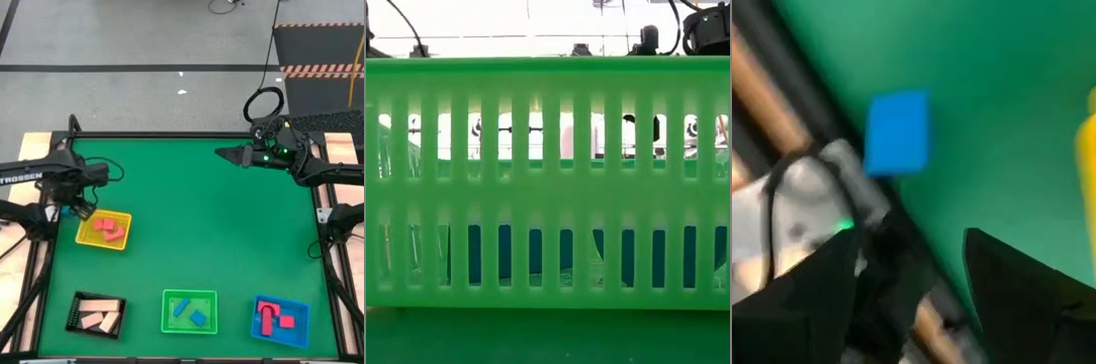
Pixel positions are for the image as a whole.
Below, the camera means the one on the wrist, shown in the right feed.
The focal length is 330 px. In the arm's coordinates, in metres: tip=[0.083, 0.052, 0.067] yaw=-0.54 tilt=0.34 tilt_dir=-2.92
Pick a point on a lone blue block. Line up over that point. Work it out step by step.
Lone blue block: pixel (896, 131)
Going straight down, the gripper lands at: (939, 151)
Gap right in the image ≈ -0.019 m
Gap up in the image ≈ 0.013 m
Image right, in the arm's axes = (cos(yaw), sin(yaw)) = (cos(-0.54), sin(-0.54)) = (0.858, -0.514)
Image up, in the arm's axes = (-sin(yaw), cos(yaw)) = (0.514, 0.858)
Move = gap right × image right + gap up × image up = -0.019 × (0.858, -0.514) + 0.013 × (0.514, 0.858) = (-0.010, 0.021) m
Goal = tip + move = (0.083, 0.052) + (-0.010, 0.021) = (0.073, 0.073) m
Distance to move = √((-0.010)² + 0.021²) = 0.023 m
Already lined up (within 0.02 m)? 0.023 ≥ 0.02, so no
